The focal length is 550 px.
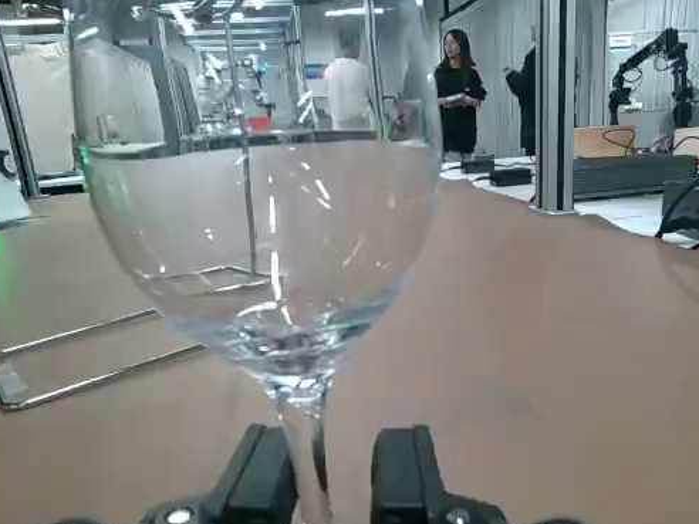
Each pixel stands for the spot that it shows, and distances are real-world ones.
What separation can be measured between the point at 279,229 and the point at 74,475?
0.22 metres

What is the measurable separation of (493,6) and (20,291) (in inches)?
204.48

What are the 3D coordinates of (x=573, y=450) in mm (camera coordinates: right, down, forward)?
(103, 87, 243)

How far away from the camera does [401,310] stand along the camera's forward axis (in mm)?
452

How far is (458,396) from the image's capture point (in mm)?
303

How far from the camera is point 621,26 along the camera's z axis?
4.74m

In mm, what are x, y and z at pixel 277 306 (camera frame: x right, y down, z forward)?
(-14, 9, 111)

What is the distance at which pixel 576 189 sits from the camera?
3.006ft

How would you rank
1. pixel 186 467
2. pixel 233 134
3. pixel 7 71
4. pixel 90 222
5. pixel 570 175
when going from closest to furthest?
1. pixel 233 134
2. pixel 186 467
3. pixel 570 175
4. pixel 90 222
5. pixel 7 71

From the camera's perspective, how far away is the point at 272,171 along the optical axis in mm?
104

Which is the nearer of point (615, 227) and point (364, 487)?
point (364, 487)

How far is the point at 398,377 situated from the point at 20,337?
1.099 ft

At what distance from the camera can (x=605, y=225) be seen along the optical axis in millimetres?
673

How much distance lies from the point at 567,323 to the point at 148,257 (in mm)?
349

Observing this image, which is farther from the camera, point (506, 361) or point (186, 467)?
point (506, 361)

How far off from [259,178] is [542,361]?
280 mm

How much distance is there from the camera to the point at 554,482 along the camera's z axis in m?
0.22

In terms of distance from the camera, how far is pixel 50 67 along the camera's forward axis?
391.1 centimetres

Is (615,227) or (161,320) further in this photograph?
(615,227)

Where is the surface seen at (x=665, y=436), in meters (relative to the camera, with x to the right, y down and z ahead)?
(0.148, 0.082, 0.246)

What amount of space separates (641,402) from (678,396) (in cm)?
2.1

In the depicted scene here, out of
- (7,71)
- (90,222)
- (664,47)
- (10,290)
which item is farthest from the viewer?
(7,71)

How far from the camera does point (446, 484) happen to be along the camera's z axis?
8.96 inches
